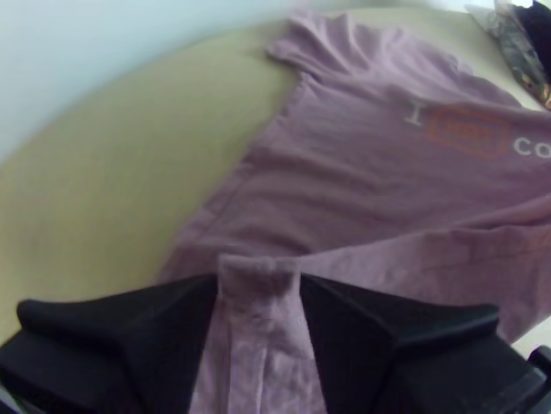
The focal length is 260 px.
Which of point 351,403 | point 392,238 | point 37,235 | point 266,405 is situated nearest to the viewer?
point 351,403

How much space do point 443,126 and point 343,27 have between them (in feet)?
0.684

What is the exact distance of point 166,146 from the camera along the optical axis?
0.247m

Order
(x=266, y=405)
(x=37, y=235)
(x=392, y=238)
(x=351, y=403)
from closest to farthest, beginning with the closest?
(x=351, y=403), (x=266, y=405), (x=392, y=238), (x=37, y=235)

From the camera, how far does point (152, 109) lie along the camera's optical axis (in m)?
0.271

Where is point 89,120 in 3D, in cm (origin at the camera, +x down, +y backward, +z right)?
(-12.0, -28.0, -25.1)

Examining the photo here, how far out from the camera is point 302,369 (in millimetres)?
156

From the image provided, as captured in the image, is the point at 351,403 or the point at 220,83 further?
the point at 220,83

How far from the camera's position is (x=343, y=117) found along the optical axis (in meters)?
0.244

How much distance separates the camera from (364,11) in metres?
0.334

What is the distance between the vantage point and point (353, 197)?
20.6 cm

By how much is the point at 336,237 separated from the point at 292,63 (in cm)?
21.2

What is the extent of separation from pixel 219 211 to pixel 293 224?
0.062m

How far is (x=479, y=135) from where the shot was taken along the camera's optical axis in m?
0.222

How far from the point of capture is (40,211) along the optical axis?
0.766 ft

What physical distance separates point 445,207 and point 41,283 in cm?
42.0

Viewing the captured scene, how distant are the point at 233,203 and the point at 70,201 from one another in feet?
0.653

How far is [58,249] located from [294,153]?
26.8cm

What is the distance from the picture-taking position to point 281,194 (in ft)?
0.710

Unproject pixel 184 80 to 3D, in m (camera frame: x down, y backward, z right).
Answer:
(-0.157, -0.285, -0.109)

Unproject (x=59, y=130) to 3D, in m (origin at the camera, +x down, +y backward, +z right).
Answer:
(-0.117, -0.283, -0.319)

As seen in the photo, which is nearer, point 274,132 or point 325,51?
point 274,132

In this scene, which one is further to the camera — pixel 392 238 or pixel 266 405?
pixel 392 238
